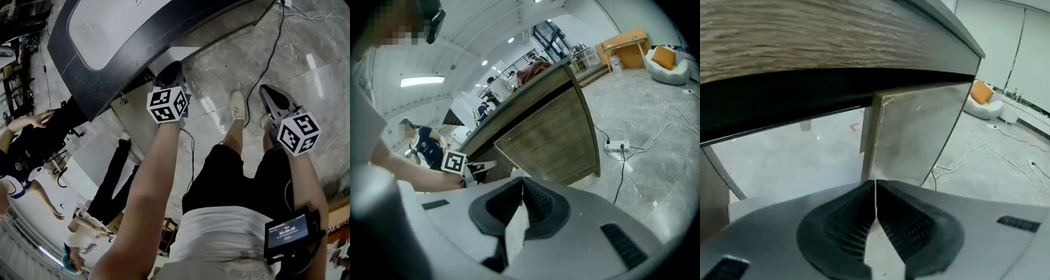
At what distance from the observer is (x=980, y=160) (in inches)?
43.53

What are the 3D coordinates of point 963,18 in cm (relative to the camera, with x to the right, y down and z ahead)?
(219.4, -281.9, 209.4)

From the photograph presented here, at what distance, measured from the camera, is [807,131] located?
3.569 ft

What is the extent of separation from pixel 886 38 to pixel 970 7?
162.60 inches

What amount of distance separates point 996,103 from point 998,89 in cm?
95.3

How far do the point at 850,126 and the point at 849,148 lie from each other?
11.64 inches

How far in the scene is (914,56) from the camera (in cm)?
11.2

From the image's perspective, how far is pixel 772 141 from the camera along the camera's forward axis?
91.6 centimetres

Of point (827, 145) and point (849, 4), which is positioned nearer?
point (849, 4)

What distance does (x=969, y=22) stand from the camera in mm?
2062

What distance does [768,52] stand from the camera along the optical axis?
2.16 inches

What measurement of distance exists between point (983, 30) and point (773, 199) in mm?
4286

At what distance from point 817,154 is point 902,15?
3.193 feet

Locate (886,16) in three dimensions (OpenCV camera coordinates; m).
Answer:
(0.008, -0.084, 0.069)

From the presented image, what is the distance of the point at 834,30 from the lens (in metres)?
0.06

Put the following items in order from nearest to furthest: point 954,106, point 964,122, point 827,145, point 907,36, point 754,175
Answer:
point 907,36, point 954,106, point 754,175, point 827,145, point 964,122

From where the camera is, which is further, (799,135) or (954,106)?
(799,135)

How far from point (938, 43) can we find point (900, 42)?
66 millimetres

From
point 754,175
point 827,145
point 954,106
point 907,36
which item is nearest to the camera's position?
point 907,36

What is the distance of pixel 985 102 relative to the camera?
1.89 meters

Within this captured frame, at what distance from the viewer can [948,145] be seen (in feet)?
4.07

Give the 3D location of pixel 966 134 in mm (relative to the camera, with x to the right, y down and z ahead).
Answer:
(1080, -31, 1444)

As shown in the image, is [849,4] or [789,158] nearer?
[849,4]
